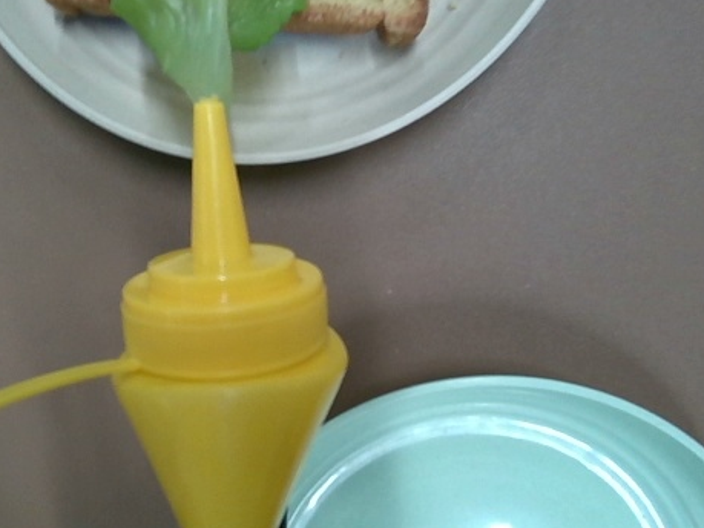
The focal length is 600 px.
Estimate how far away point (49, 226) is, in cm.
21.7
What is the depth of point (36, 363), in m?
0.23
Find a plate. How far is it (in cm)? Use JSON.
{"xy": [545, 502], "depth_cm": 21.4}
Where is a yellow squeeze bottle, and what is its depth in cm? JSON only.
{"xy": [235, 349], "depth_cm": 9.7}
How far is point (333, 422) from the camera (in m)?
0.19
